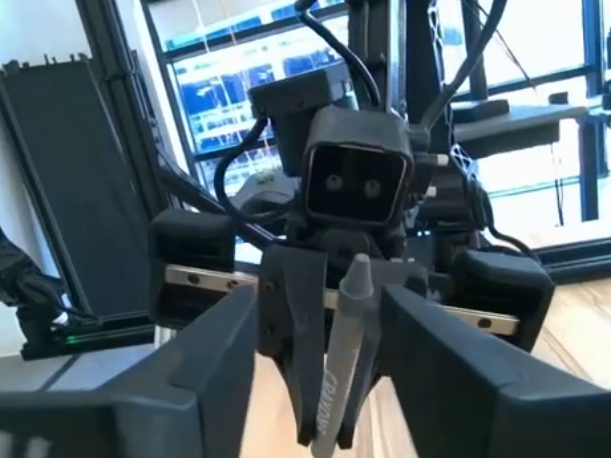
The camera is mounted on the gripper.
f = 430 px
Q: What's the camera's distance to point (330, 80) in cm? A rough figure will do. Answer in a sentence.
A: Seen from the camera, point (330, 80) lies at a depth of 24 centimetres.
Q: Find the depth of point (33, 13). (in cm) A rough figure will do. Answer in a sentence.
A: Point (33, 13) has a depth from the camera of 279 centimetres.
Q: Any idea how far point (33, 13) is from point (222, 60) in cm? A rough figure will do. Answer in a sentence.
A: Between point (33, 13) and point (222, 60), the distance is 130 centimetres.
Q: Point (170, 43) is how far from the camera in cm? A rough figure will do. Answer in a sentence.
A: The camera is separated from point (170, 43) by 324 centimetres.
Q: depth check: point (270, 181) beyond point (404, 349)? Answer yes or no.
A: yes
